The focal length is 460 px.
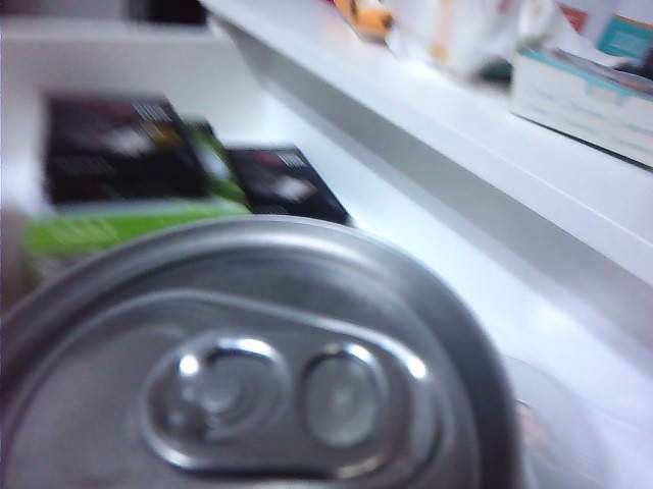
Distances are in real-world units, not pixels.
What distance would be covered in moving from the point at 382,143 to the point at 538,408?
0.25 meters

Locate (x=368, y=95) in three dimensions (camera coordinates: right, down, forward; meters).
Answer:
(0.026, -0.107, 0.336)

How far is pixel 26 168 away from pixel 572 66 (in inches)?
17.48

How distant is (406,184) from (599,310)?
18.2cm

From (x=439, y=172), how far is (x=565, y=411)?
7.89 inches

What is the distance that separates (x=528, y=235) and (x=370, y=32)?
227 mm

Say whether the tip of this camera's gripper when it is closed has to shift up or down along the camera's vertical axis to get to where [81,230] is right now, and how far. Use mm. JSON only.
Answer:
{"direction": "up", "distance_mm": 45}

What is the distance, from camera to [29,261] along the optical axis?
0.911ft

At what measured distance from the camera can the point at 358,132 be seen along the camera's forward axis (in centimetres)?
44.9

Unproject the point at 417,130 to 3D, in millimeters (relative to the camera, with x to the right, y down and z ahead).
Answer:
(57, -75, 310)

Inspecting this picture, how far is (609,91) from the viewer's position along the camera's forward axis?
29.6cm

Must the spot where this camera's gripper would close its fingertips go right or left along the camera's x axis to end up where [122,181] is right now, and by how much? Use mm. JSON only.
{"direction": "left", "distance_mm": 133}

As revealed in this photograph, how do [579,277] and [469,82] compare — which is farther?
[469,82]

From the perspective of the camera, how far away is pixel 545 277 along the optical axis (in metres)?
0.34

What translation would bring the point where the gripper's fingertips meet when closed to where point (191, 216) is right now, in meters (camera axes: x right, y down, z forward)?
(-0.089, -0.056, 0.228)

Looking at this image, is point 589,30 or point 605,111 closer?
point 605,111

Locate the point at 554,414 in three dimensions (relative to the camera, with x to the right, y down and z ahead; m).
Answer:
(0.150, 0.116, 0.315)

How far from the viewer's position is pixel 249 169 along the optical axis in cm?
45.7

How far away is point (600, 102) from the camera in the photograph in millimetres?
302

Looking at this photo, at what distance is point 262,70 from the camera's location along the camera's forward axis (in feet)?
1.75

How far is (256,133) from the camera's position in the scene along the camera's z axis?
576mm

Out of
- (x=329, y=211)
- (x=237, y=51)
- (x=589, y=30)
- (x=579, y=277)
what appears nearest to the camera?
(x=579, y=277)

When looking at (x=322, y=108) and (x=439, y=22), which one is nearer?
(x=439, y=22)

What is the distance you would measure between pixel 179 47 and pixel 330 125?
166mm

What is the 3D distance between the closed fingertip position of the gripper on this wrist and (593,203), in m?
0.22

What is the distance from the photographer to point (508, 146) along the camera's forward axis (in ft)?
0.94

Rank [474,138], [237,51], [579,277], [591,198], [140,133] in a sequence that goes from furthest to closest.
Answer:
[237,51], [140,133], [579,277], [474,138], [591,198]
